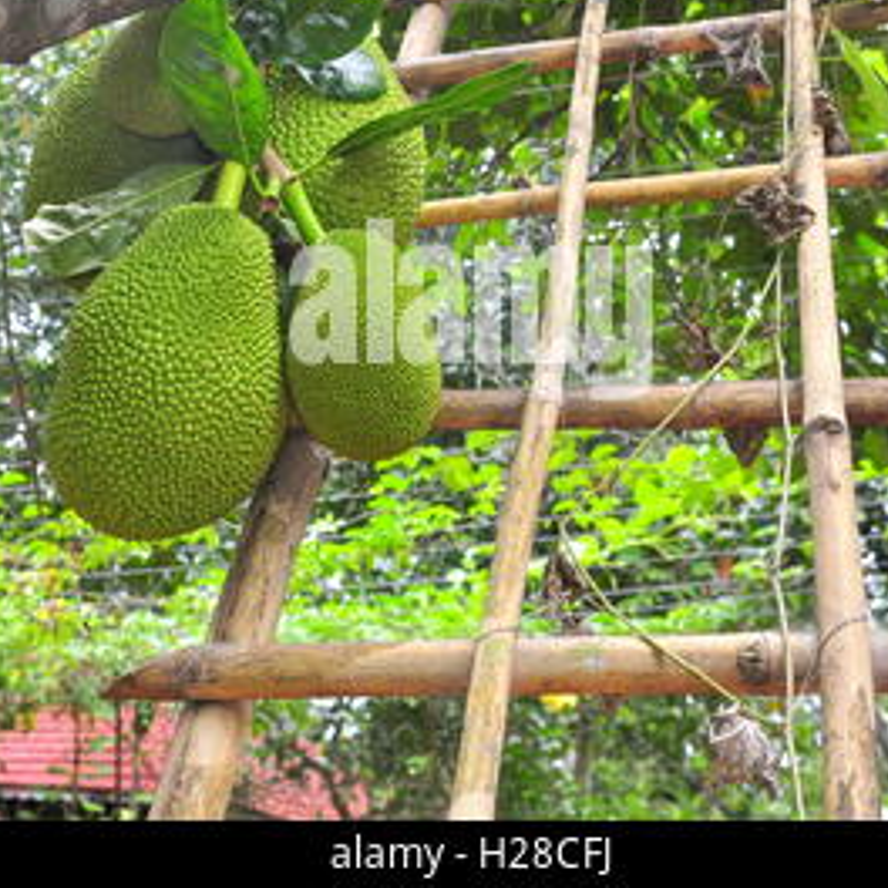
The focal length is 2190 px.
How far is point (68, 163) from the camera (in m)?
2.45
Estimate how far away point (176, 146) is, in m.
2.48
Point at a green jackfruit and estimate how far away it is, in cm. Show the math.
Pixel: (169, 378)
Endpoints: (122, 536), (220, 210)
Size in the image = sqrt((220 - 122)^2 + (536 - 210)^2) = 340 px
Physical size: about 34.4 cm
Depth = focal length * physical size / size in the image = 2190 * 34.4 / 340 = 221.6 cm
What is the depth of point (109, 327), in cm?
221.1
